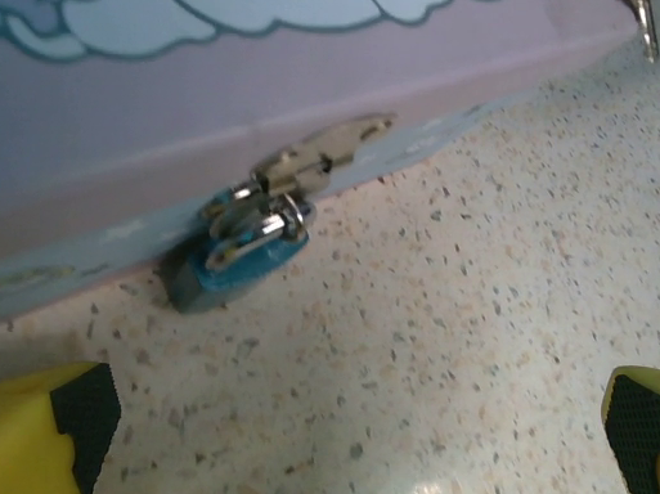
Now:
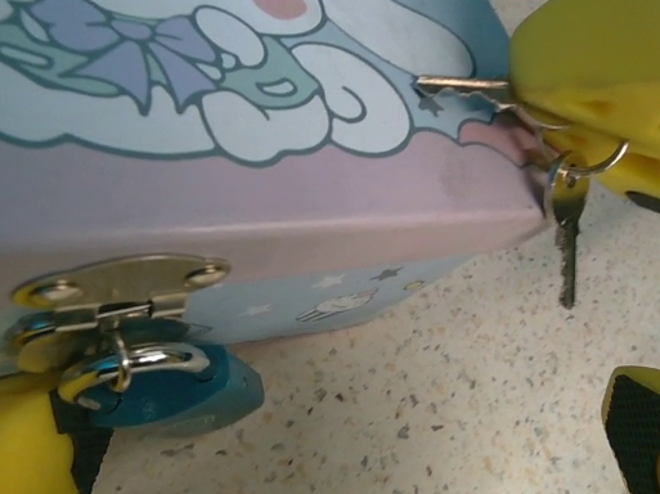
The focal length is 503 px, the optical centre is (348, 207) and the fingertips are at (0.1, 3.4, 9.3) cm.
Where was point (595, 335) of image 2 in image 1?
[616, 164]
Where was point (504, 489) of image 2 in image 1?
[522, 272]
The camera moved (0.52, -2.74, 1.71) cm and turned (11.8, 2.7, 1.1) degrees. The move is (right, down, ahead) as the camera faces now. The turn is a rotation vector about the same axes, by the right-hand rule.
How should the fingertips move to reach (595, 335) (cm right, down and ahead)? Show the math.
Match in image 1: (616, 164)
Lens distortion: small
Corrected for the turn = (616, 164) rotated by (-11.8, -2.7, -1.1) degrees = (587, 263)
Shift in y = 263 - 335 = -72 px
Pixels from centre = 263 - 207 = 56 px
Depth = (focal length * move down - pixels from centre * move ahead) / shift = (503 * (-2.74) - 56 * 1.71) / (-72) = (-1378.22 - 95.76) / (-72) = -1473.98 / (-72) = 20.5 cm
Right of the camera = (x - centre x) * depth / focal length = (595 - 348) * 20.5 / 503 = 10.1 cm
Down from the camera = (y - centre y) * depth / focal length = (335 - 207) * 20.5 / 503 = 5.2 cm
Offset = (right, down, depth) - fingertips = (10.1, 5.2, 20.5) - (0.1, 3.4, 9.3) = (10.0, 1.8, 11.2) cm
Is that point where the fingertips would close? no
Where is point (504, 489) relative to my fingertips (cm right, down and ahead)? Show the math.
Match in image 1: (522, 272)
Lens distortion: small
Corrected for the turn = (522, 272) rotated by (-11.8, -2.7, -1.1) degrees = (506, 377)
Shift in y = 377 - 489 = -112 px
Pixels from centre = 377 - 207 = 170 px
Depth = (focal length * move down - pixels from centre * move ahead) / shift = (503 * (-2.74) - 170 * 1.71) / (-112) = (-1378.22 - 290.7) / (-112) = -1668.92 / (-112) = 14.9 cm
Right of the camera ~ 4.7 cm
Down from the camera ~ 8.5 cm
Offset = (right, down, depth) - fingertips = (4.7, 8.5, 14.9) - (0.1, 3.4, 9.3) = (4.6, 5.1, 5.6) cm
Is that point where the fingertips would close? no
